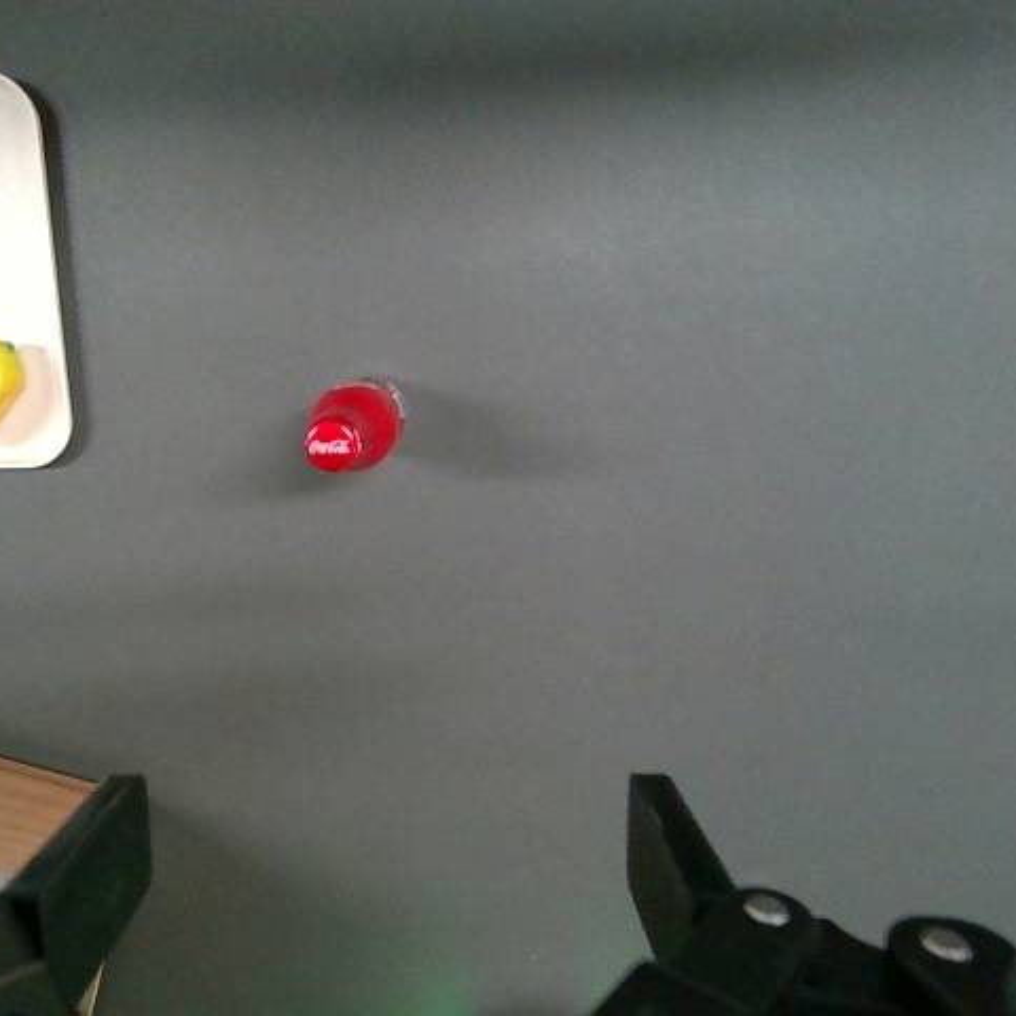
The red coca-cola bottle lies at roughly 40.9 centimetres from the camera.
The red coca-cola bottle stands 18.8 centimetres high.
